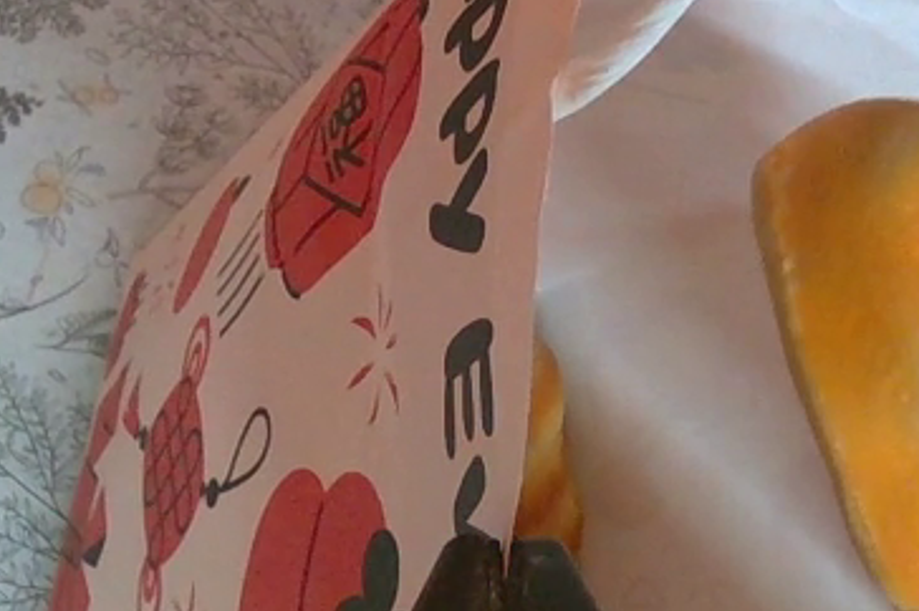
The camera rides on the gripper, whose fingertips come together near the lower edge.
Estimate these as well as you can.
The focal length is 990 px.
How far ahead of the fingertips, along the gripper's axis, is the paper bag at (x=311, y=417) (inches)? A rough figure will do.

2 inches.

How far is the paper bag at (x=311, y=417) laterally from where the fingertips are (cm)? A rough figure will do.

3 centimeters left.

